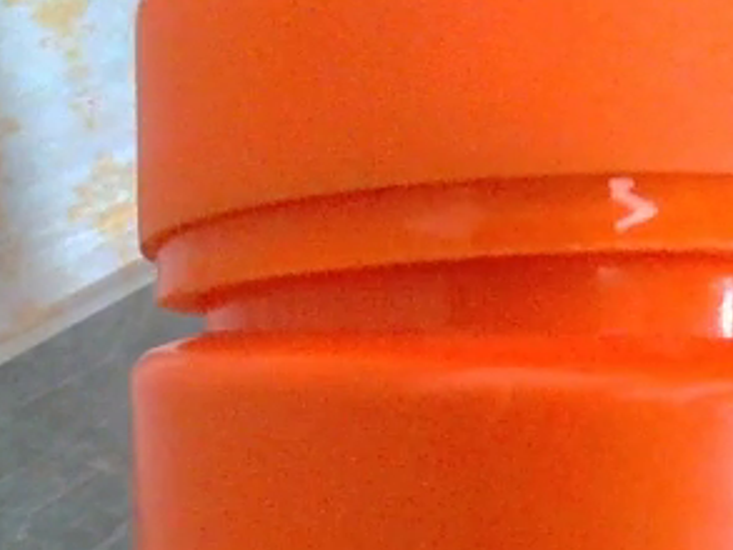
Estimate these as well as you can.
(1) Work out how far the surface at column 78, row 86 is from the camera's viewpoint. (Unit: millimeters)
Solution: approx. 587 mm
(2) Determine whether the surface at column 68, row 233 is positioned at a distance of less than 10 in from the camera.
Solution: no
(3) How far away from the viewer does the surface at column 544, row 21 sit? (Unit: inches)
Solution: approx. 2.0 in
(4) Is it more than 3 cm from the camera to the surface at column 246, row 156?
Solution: yes
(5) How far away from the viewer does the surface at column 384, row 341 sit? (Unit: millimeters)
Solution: approx. 53 mm
